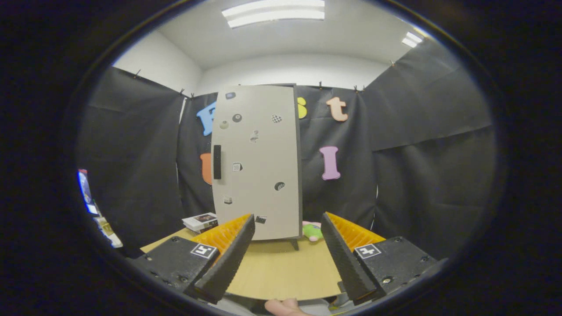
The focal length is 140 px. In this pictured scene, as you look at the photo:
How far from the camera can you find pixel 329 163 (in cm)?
105.9

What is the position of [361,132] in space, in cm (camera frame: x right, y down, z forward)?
(62.3, -29.9, 105.2)

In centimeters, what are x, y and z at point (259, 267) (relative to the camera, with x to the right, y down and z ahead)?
(-11.4, 51.1, 45.0)

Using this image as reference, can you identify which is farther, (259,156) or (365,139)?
(365,139)

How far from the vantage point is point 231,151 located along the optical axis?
0.50 m

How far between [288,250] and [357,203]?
697 millimetres

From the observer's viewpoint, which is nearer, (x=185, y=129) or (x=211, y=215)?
(x=211, y=215)

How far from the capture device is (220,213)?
486mm

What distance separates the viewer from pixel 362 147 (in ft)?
3.40

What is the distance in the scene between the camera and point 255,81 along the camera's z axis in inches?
60.10

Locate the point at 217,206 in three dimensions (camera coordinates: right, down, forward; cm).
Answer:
(-26.4, 18.8, 48.6)

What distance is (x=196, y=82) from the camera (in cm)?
162.0

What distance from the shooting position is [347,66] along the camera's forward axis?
1.44m

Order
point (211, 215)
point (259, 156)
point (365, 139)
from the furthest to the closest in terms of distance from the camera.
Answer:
1. point (365, 139)
2. point (211, 215)
3. point (259, 156)

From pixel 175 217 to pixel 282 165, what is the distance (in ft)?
3.82

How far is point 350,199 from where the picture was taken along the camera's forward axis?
1.03m

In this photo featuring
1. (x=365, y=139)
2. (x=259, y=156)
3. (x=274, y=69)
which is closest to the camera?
(x=259, y=156)

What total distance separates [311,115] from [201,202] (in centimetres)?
123.6

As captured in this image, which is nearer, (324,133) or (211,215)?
(211,215)

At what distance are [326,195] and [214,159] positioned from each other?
2.850 feet

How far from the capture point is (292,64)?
1.51m

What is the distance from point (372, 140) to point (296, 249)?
41.65 inches

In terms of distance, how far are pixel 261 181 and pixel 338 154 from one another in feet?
2.45
